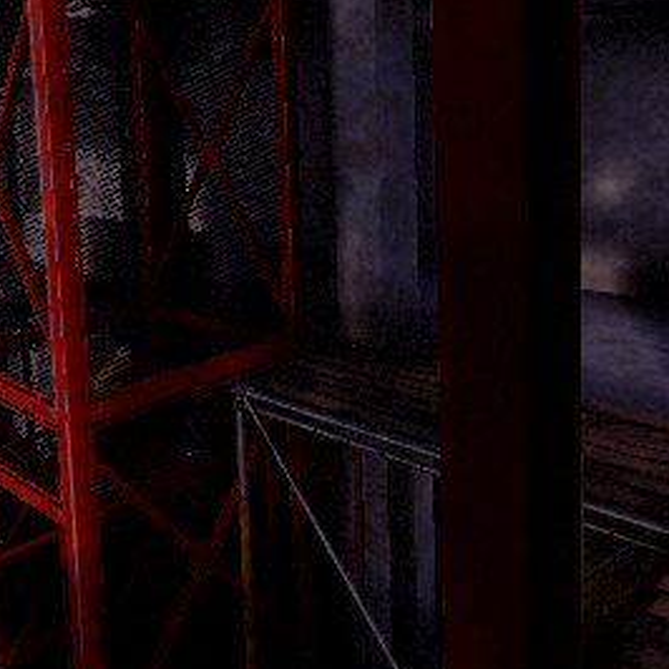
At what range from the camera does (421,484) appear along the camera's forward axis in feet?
28.4

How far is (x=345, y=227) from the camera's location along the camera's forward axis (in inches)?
323

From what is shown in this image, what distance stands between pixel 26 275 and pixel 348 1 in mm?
3943

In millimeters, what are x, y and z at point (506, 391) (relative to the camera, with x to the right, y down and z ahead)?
(545, 154, 2596)

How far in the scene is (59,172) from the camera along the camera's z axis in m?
6.40

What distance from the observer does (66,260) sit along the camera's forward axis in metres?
6.62

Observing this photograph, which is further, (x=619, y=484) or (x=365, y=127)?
(x=365, y=127)

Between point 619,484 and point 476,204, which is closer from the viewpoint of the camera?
point 476,204

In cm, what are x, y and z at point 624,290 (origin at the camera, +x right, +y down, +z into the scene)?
(387, -65, 1067)

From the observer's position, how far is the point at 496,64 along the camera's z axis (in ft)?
7.60

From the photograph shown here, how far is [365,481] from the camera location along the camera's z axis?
29.1 feet

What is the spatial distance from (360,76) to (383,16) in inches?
24.6

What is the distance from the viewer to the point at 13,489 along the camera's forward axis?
26.1 feet

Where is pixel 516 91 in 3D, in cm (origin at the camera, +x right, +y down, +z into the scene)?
(55, -73, 230)

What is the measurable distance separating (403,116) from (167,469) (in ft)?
13.9

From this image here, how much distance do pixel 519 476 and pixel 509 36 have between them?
1366mm

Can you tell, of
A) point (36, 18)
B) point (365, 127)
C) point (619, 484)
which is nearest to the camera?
point (619, 484)

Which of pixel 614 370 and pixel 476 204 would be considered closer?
pixel 476 204

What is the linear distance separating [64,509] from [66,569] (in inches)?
23.3

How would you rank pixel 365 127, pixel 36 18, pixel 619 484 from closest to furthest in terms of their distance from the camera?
pixel 619 484 → pixel 36 18 → pixel 365 127

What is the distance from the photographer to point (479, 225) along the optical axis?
8.23 feet

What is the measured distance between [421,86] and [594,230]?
3519mm

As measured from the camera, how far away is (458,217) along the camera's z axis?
255 cm
